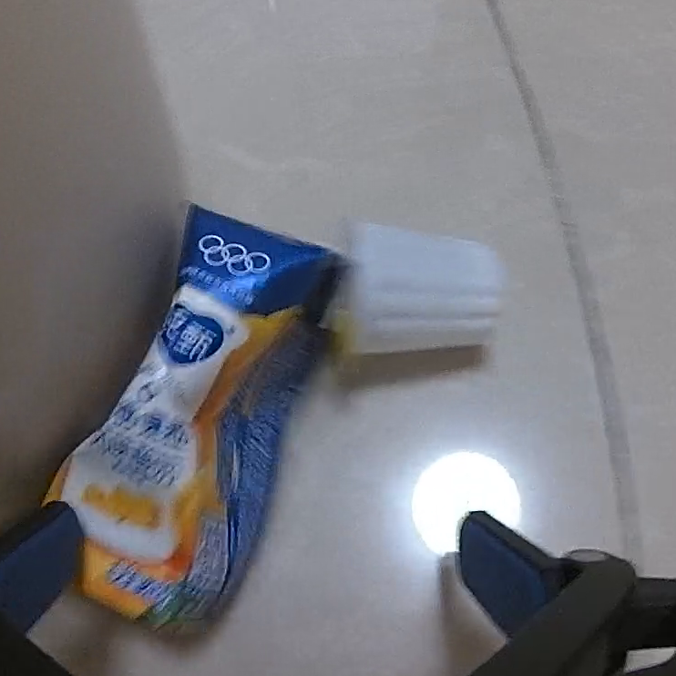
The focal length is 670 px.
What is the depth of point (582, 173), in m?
0.217
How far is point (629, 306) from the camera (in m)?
0.195
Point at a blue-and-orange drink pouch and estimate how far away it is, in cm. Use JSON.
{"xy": [169, 489], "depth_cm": 16.0}
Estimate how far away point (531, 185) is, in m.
0.219
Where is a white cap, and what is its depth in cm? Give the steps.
Location: (418, 291)
Endpoints: (415, 350), (430, 234)
Size in pixels = sqrt((430 - 415)^2 + (350 - 234)^2) = 117 px
Actual size: about 3.3 cm
Depth = focal length * actual size / size in pixels = 670 * 3.3 / 117 = 18.9 cm
